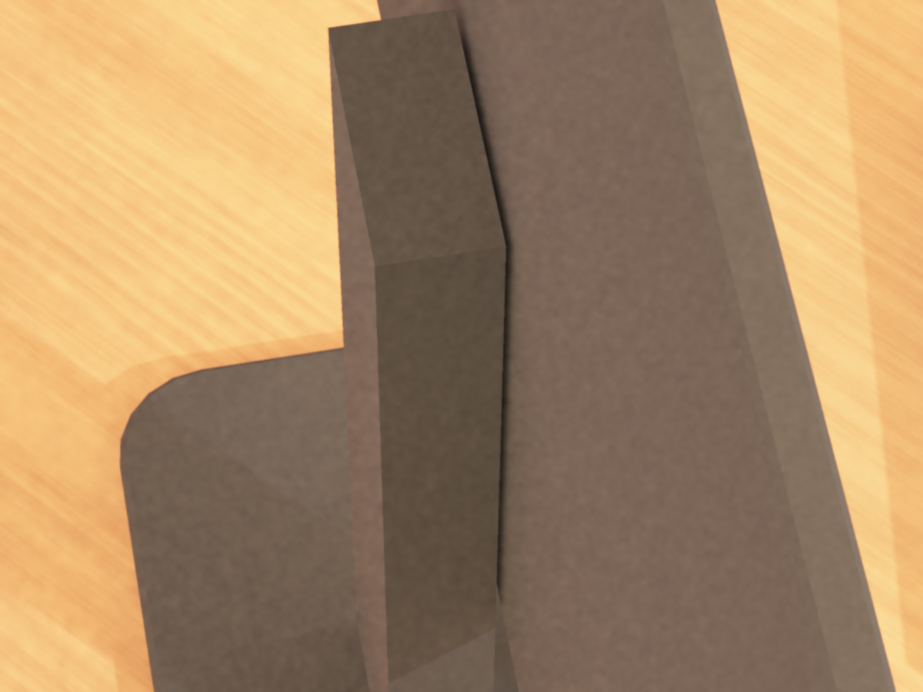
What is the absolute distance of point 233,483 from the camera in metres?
0.964

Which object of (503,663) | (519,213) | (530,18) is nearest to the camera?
(530,18)

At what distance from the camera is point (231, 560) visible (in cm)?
95.2

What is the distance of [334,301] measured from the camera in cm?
100.3

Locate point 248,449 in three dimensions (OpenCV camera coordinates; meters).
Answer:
(-0.057, 0.027, 0.969)

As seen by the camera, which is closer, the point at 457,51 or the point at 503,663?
the point at 457,51

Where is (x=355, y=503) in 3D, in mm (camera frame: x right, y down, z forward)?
(-25, 37, 865)

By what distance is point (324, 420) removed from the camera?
0.973 m

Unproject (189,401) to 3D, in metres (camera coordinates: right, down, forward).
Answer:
(-0.073, 0.015, 0.976)

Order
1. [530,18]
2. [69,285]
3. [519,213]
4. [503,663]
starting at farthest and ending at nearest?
[69,285], [503,663], [519,213], [530,18]

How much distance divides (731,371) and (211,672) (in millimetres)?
493

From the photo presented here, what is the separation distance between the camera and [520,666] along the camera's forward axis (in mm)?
801

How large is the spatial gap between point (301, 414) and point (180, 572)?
5.6cm

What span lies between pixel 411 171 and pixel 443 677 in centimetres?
19.2

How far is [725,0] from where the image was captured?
1053 mm

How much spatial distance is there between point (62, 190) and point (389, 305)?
1.118 ft

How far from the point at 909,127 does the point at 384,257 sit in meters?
0.379

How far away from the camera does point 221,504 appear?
3.151ft

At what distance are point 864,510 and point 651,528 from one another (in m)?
0.423

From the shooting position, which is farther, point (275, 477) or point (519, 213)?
point (275, 477)

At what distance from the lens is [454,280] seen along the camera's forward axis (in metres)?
0.692

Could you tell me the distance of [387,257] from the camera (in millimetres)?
683
